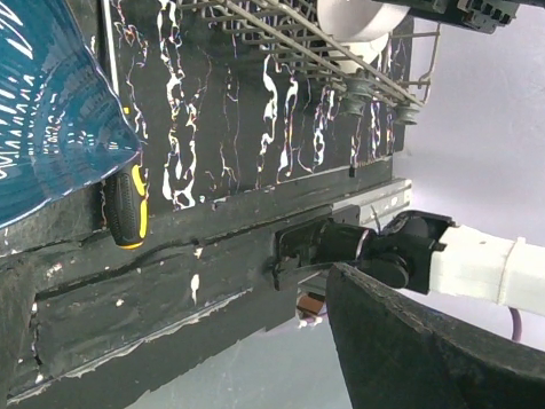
Given the point at (x=401, y=115) and the point at (x=537, y=115), return the one closer to the camera. Reply in plain English.
The point at (x=401, y=115) is nearer the lens.

I need to know: is the point at (x=55, y=364) over 20cm from the camera? (yes/no)
yes

Work out which of the point at (x=253, y=366) and the point at (x=144, y=77) is closer to the camera. Reply in plain English.
The point at (x=144, y=77), I think.

Quick check: how far is the point at (x=253, y=366) from the point at (x=45, y=403)? Roughly is fine. Reply in plain English.
27cm

Tell me how far into the scene the point at (x=45, y=403) sits, measured from the camera. Roughly is fine. Reply in plain English.
About 33cm from the camera.

Give me the range from the camera to the point at (x=155, y=250). Roughly is fine. Reply in plain English.
The depth is 42cm.

